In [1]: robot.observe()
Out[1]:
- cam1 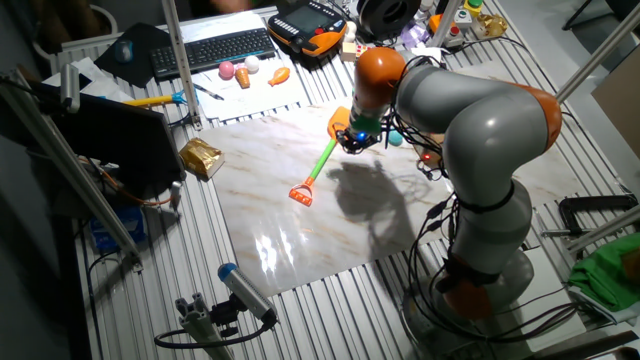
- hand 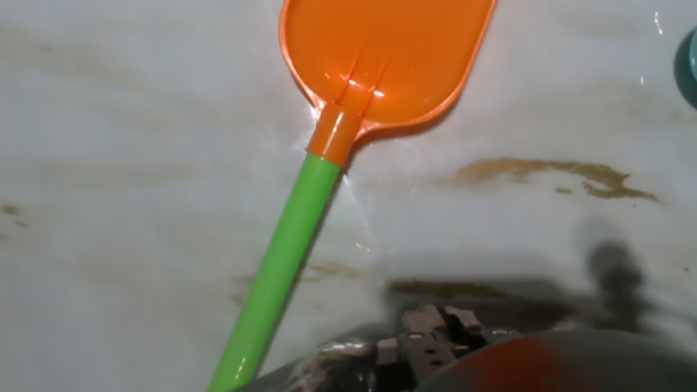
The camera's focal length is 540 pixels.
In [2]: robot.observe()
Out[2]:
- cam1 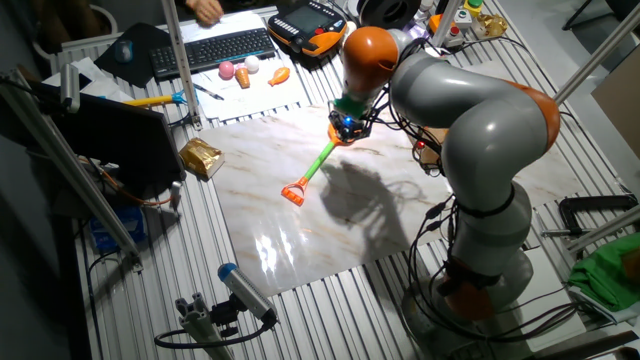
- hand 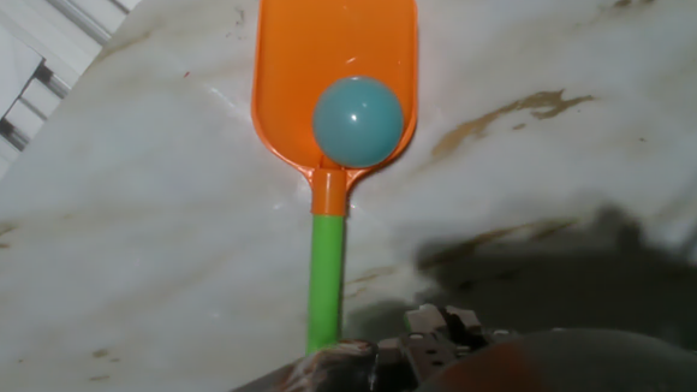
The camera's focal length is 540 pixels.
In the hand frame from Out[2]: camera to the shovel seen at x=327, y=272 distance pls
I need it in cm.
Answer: About 33.7 cm from the camera.
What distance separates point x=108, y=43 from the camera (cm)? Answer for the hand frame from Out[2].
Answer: 36.4 cm.
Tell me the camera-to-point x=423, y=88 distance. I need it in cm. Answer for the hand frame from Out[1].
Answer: 29.8 cm, roughly.
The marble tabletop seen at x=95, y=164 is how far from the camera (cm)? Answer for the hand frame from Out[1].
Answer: I'd say 31.5 cm.
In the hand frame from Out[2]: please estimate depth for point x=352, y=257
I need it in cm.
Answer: Point x=352, y=257 sits about 36.4 cm away.
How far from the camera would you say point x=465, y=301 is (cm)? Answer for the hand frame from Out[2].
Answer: About 36.3 cm from the camera.
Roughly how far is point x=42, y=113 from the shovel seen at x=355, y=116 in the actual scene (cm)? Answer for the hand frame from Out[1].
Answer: 18.4 cm
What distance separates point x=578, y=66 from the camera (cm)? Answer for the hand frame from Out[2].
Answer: The depth is 36.0 cm.
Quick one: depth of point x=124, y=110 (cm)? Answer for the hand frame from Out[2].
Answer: Around 36.4 cm.
